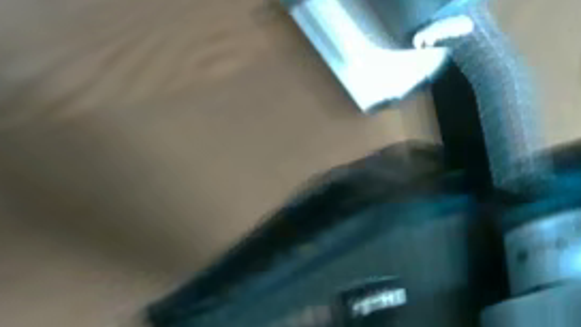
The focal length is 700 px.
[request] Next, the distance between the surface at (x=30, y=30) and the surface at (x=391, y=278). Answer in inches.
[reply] 17.6
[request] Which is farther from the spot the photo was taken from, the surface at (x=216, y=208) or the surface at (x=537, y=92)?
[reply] surface at (x=537, y=92)
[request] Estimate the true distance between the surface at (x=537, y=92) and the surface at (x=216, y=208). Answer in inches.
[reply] 17.2
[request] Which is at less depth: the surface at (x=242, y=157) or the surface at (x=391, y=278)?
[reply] surface at (x=391, y=278)
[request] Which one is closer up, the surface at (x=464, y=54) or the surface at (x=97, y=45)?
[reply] surface at (x=464, y=54)
